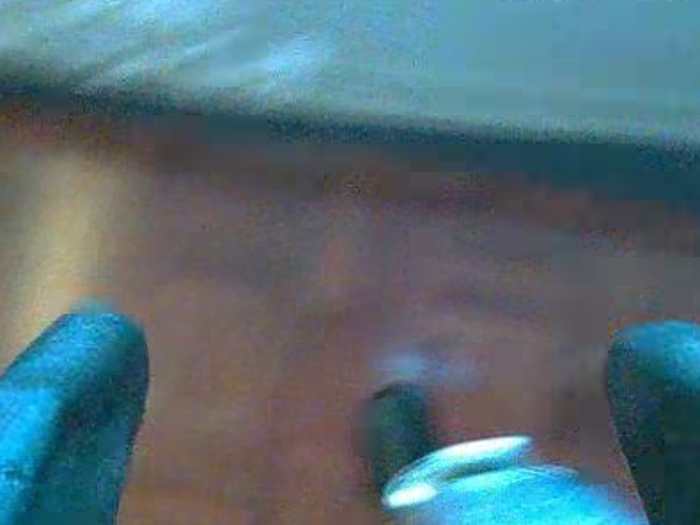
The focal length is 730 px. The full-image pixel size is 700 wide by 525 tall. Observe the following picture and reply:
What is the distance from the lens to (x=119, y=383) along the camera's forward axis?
0.287ft

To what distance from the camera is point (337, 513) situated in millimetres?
645

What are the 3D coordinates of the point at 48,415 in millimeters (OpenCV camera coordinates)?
(-30, 15, 69)

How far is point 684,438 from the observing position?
0.275ft

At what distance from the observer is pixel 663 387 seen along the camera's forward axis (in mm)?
89

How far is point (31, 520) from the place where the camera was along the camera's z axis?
0.197 ft

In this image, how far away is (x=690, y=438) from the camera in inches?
3.26

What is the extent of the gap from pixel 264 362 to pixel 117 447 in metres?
0.579

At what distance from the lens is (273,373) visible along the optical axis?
656mm

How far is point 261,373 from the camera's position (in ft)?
2.151

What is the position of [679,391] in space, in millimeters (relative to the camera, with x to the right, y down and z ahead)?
(39, 15, 85)
